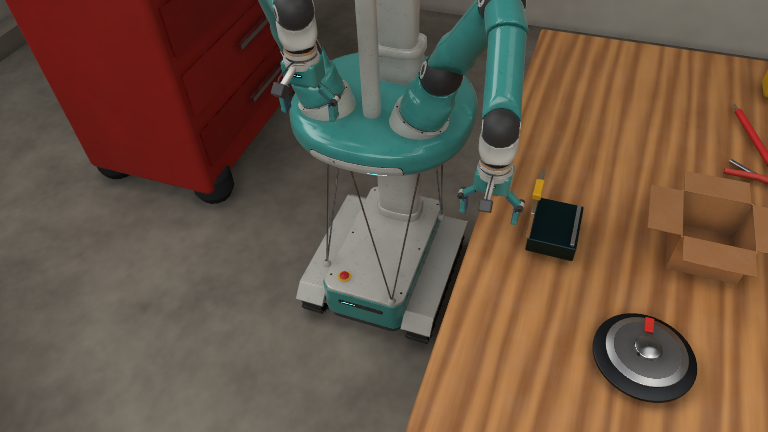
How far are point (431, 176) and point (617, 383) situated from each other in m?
1.741

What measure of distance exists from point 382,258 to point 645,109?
38.47 inches

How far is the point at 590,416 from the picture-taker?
1.020 meters

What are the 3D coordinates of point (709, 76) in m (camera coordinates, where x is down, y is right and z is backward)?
(-0.395, 0.922, -1.683)

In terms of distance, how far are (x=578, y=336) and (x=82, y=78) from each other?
6.711 ft

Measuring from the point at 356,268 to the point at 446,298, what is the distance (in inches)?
15.44

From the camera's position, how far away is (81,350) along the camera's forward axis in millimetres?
2145

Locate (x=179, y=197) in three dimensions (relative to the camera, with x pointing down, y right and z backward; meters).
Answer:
(-0.083, -0.918, -2.667)

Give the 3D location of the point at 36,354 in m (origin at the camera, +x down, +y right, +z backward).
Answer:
(0.499, -1.251, -2.140)

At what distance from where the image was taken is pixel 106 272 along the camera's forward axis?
2.387 meters

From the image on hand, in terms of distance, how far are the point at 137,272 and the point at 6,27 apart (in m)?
2.171

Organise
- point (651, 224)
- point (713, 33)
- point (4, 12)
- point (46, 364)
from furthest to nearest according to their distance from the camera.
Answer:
point (4, 12) > point (713, 33) > point (46, 364) > point (651, 224)

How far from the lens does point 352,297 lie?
201.4cm

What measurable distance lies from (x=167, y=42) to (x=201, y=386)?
118.6cm

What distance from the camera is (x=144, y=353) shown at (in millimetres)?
2128

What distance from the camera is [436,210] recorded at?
2.259 meters

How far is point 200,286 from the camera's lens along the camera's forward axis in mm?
2323

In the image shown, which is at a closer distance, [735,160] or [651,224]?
[651,224]

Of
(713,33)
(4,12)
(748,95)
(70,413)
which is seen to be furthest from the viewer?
(4,12)

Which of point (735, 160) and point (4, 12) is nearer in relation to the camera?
point (735, 160)

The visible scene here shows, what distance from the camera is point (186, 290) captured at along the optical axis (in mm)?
2312

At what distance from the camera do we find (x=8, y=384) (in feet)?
6.765

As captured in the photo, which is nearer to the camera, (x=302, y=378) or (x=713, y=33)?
(x=302, y=378)
